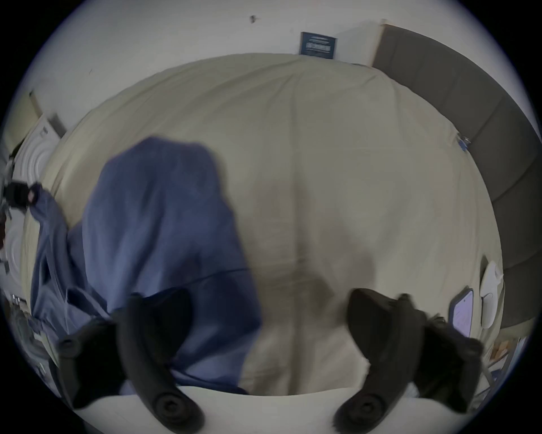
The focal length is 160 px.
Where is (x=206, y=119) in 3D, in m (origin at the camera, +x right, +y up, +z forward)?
(-0.082, 0.124, 0.168)

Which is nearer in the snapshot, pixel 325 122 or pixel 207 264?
pixel 207 264

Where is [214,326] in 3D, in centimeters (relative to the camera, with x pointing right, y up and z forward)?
(-3.9, -7.5, 8.9)

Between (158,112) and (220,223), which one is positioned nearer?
(220,223)

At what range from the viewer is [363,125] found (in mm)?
171

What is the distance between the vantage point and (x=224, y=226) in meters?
0.117

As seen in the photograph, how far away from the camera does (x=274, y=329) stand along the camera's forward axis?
90 millimetres

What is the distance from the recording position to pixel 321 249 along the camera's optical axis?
112 millimetres

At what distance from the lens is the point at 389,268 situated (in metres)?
0.106

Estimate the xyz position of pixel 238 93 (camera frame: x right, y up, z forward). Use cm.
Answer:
(-5.1, 19.3, 19.8)

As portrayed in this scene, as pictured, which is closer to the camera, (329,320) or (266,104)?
(329,320)

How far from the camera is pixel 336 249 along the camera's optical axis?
0.368 feet

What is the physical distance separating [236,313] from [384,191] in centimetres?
16.9

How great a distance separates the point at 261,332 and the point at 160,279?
0.277ft

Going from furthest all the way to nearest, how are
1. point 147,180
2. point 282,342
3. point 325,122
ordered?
1. point 325,122
2. point 147,180
3. point 282,342

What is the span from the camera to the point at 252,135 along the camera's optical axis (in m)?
0.154

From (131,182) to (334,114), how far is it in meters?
0.266

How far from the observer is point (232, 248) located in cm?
11.2

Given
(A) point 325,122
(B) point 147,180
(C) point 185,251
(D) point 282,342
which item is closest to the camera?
(D) point 282,342

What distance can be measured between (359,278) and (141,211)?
0.198 metres

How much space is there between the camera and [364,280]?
4.06 inches

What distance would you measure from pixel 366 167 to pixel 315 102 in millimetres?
125

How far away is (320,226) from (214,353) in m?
0.121
